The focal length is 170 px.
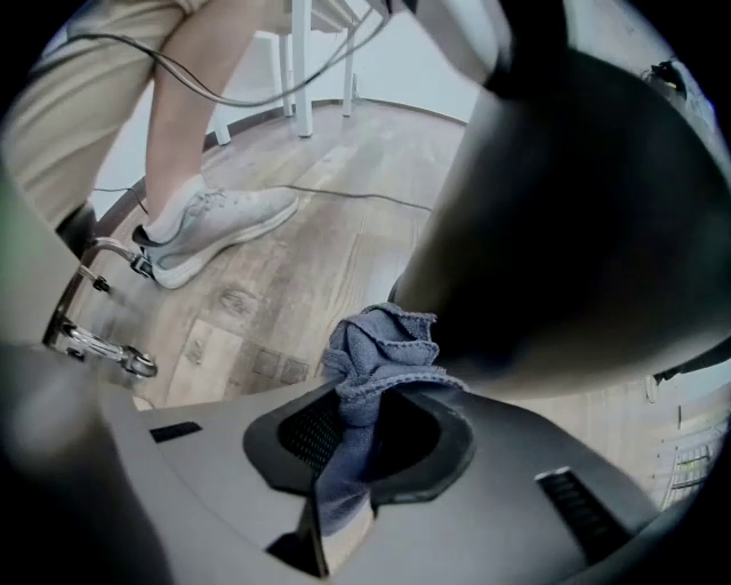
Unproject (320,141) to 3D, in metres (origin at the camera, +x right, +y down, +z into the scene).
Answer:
(-0.183, -0.644, 0.591)

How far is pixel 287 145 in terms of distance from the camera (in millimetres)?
556

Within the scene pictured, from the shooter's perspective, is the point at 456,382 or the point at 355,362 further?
the point at 355,362

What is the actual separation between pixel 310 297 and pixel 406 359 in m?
0.177

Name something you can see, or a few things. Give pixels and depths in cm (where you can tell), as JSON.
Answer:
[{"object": "chair caster", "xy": [115, 354]}, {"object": "bunched blue-grey cloth", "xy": [380, 342], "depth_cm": 10.3}]

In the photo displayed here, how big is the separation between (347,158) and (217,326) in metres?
0.599

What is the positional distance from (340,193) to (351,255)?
7.73 inches

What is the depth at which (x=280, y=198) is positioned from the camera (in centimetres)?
29.2

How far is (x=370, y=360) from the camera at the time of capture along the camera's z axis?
0.329ft

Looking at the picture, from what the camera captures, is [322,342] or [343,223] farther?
[343,223]

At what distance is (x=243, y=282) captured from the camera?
240mm

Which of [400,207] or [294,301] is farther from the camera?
[400,207]

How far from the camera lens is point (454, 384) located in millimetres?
75

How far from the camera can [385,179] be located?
43.1 cm

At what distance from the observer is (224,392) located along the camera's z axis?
16.3cm

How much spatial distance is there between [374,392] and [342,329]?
0.052m

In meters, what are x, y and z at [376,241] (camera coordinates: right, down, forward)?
(0.024, -0.090, 0.306)

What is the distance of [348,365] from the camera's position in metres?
0.105
